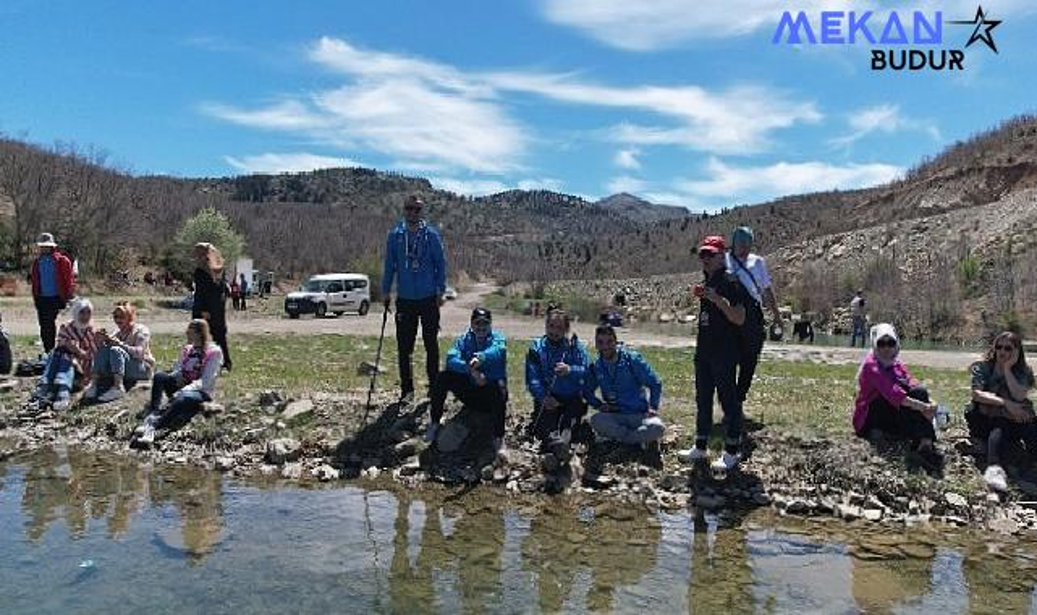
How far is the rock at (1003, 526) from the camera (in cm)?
713.3
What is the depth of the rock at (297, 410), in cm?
998.4
